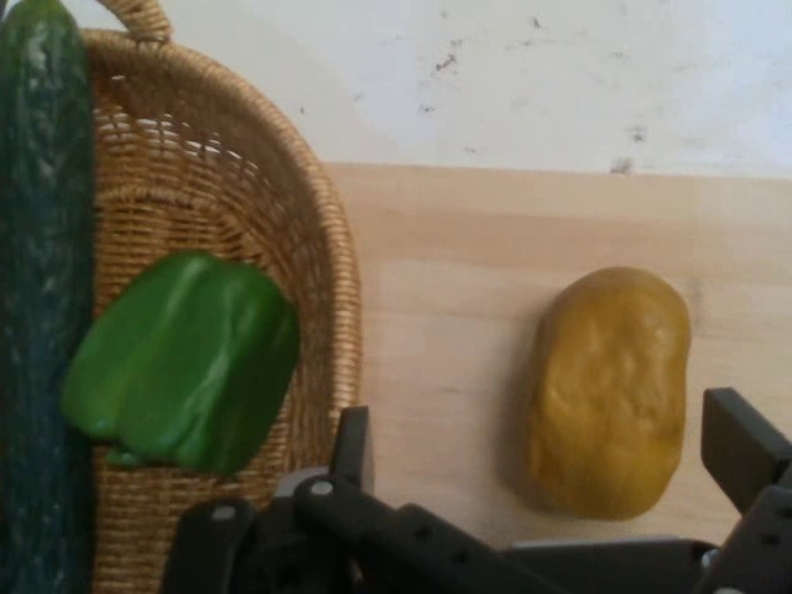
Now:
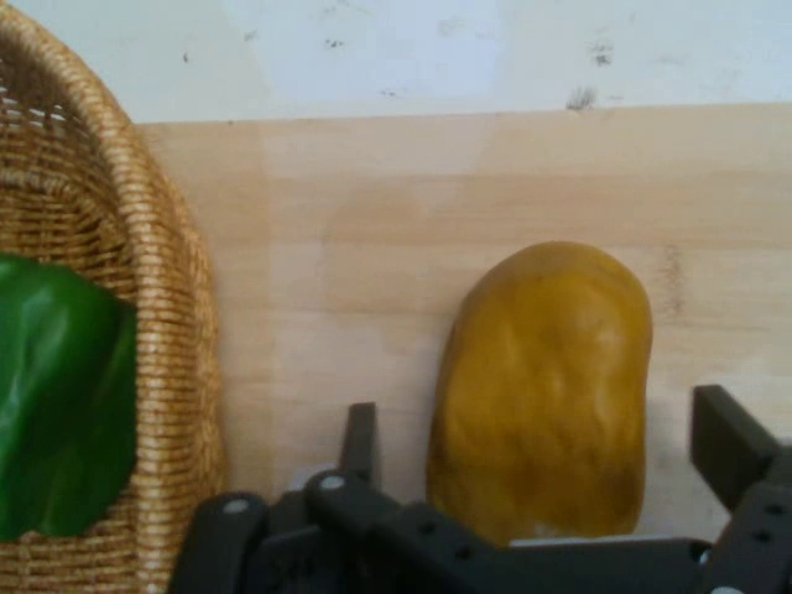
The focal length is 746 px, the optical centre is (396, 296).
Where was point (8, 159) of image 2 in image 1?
[160, 179]
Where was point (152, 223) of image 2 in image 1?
[345, 234]
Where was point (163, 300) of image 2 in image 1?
[353, 288]
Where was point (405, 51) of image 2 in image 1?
[486, 119]
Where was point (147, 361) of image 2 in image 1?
[344, 331]
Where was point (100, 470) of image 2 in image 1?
[258, 424]
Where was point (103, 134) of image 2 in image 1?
[308, 168]
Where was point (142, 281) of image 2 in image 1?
[340, 274]
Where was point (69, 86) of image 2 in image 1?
[280, 131]
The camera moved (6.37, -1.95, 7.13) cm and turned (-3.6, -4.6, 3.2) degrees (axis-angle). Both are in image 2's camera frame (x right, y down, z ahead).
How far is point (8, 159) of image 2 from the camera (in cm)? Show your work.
Match in image 1: (160, 179)
Lens distortion: small
Without the rotation = (160, 179) rotated by (3.6, 4.6, -3.2) degrees = (215, 145)
Shift in x = 215 - 8 = 207 px
Pixels from centre = 215 - 396 = -181 px
Depth = (focal length * move right - pixels from centre * move ahead) / shift = (746 * 6.37 - (-181) * 7.13) / 207 = (4752.02 - (-1290.53)) / 207 = 6042.55 / 207 = 29.2 cm
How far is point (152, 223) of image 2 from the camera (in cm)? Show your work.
Match in image 1: (345, 234)
Lens distortion: small
Without the rotation = (345, 234) rotated by (3.6, 4.6, -3.2) degrees = (400, 188)
Shift in x = 400 - 152 = 248 px
Pixels from centre = 400 - 396 = 4 px
Depth = (focal length * move right - pixels from centre * move ahead) / shift = (746 * 6.37 - 4 * 7.13) / 248 = (4752.02 - 28.52) / 248 = 4723.5 / 248 = 19.0 cm
